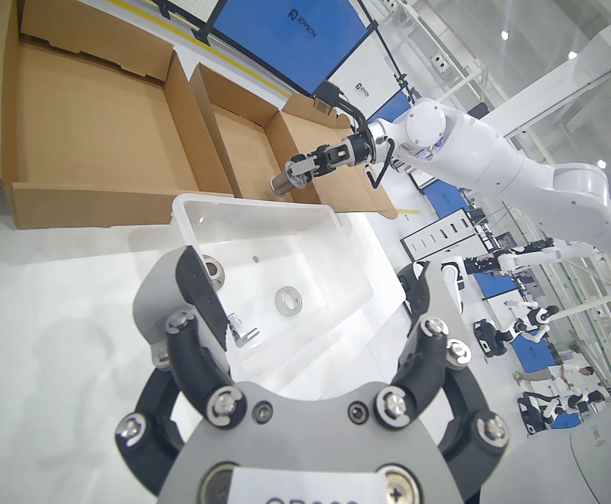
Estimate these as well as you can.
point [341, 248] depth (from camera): 445 mm
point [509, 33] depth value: 2765 mm
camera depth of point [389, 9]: 2901 mm
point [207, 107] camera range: 384 mm
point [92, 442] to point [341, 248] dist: 411 mm
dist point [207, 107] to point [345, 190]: 366 mm
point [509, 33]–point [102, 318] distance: 5153 mm
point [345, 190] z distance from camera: 605 mm
